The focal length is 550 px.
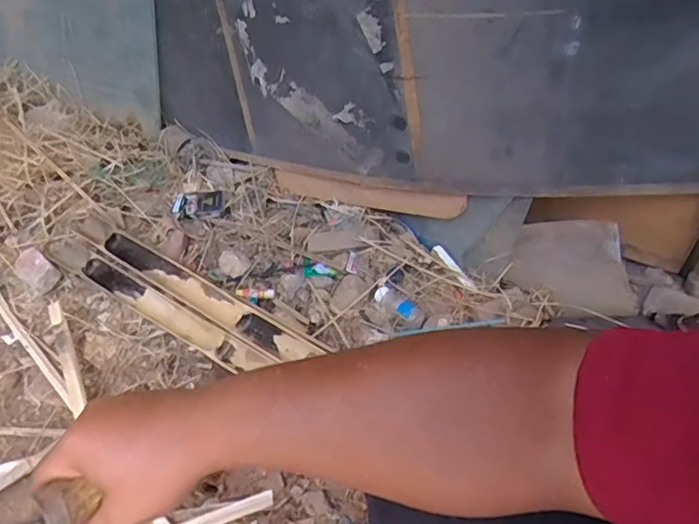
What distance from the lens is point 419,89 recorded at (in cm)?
88.4

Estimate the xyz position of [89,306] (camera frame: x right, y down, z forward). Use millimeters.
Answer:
(-520, 89, 1094)

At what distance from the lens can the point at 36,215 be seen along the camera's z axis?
1251 mm

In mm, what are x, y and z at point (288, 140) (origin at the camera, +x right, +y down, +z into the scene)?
(-126, -250, 1130)

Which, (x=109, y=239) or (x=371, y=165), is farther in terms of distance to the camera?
(x=109, y=239)

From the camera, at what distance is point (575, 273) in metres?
0.937

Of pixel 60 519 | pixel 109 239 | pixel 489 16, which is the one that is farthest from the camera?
pixel 109 239

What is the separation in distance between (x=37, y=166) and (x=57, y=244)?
0.847 feet

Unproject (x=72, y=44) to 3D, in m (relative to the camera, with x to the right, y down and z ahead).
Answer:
(-0.703, -0.552, 1.391)

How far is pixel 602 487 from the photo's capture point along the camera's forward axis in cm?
27.5

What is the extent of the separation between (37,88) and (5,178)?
0.402 m

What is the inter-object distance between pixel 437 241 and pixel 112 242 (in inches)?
25.93

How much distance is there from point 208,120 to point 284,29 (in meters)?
0.386

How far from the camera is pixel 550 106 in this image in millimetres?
751

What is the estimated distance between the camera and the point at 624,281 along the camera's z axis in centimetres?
95.3

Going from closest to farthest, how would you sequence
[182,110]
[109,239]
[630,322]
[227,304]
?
[630,322] → [227,304] → [109,239] → [182,110]

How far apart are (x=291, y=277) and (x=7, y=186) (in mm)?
737

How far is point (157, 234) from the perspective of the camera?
114.7 cm

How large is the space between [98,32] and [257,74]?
50.6cm

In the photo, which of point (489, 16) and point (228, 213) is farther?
point (228, 213)

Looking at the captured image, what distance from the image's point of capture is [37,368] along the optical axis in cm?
102.1

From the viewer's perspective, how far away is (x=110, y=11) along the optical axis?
4.107 ft
